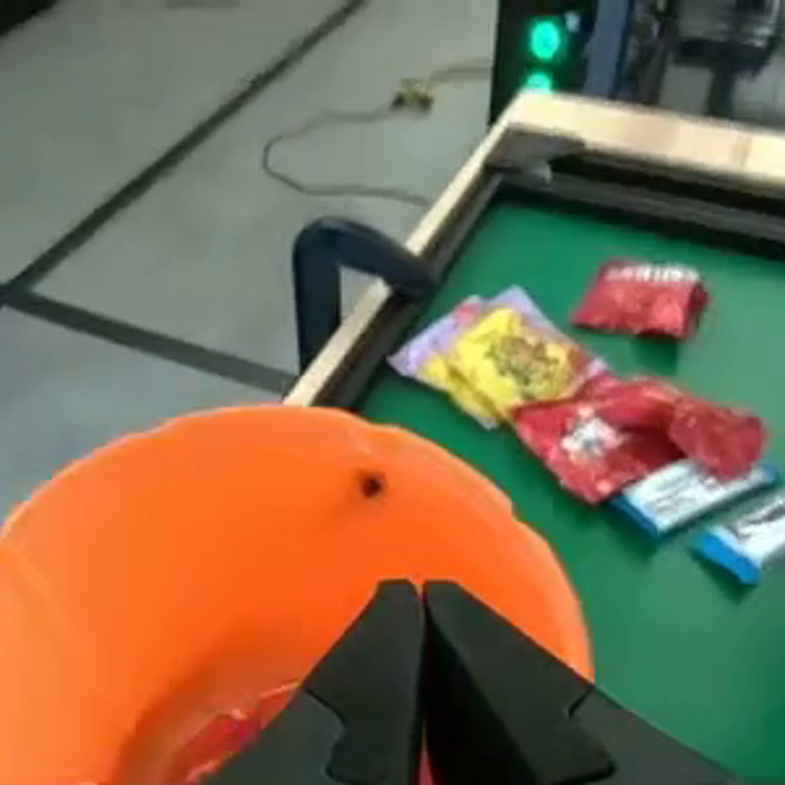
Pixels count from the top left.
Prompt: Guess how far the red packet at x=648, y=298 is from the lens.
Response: Estimated at 51.0 cm.

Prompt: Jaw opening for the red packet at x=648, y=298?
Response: Probably around 6.9 cm.

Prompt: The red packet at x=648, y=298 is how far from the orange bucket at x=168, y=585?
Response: Just about 34.8 cm.

